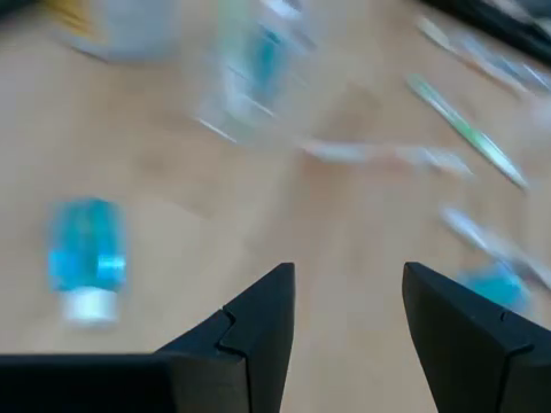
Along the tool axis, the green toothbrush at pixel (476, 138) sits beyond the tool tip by 14.3 inches.
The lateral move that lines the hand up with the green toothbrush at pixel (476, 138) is 7.5 inches right.
